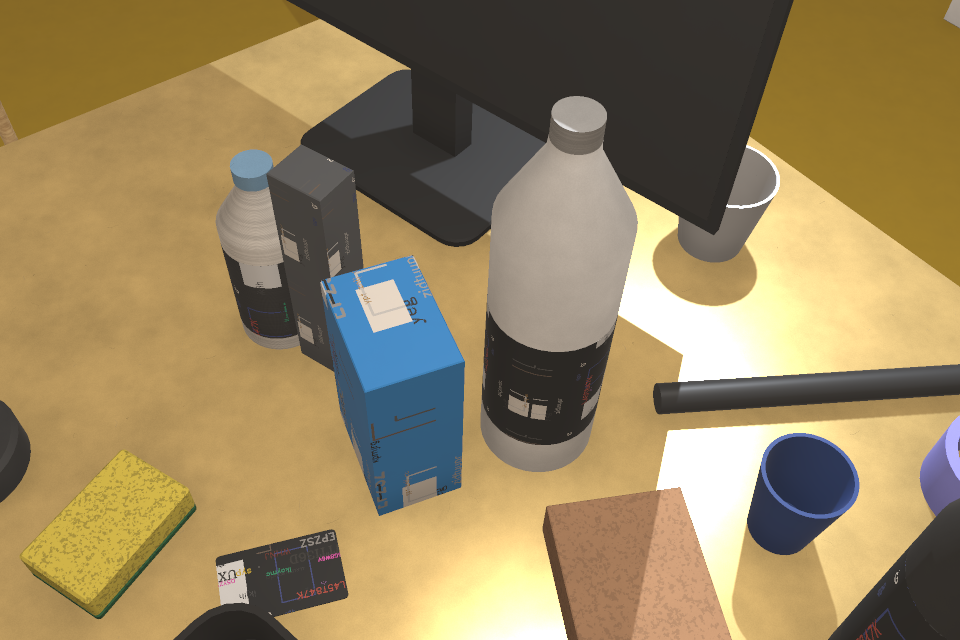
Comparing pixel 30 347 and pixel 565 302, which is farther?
pixel 30 347

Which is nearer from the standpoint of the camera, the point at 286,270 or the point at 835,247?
the point at 286,270

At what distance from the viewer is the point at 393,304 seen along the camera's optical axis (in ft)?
2.02

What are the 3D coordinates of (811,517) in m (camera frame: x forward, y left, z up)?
(0.625, -0.218, -0.130)

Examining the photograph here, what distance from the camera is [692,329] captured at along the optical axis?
81.9 centimetres

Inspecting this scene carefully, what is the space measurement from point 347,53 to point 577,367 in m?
0.57

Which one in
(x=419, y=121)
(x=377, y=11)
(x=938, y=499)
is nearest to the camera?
(x=938, y=499)

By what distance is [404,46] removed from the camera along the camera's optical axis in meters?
0.86

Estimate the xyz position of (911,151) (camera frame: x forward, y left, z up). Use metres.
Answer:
(2.401, -1.089, 0.425)

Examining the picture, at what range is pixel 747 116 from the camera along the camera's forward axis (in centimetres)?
66.4

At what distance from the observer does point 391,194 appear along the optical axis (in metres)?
0.90

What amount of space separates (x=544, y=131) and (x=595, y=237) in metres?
0.29

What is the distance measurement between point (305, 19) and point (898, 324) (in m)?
2.20

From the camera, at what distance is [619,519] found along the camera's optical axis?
66.4 cm

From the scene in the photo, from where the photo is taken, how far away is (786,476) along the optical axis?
695 millimetres

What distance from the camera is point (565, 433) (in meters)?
0.69

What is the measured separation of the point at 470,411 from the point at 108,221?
0.39 metres

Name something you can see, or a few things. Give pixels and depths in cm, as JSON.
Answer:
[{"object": "sponge", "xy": [109, 533], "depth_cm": 65.4}, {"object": "card", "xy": [284, 574], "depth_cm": 67.0}]
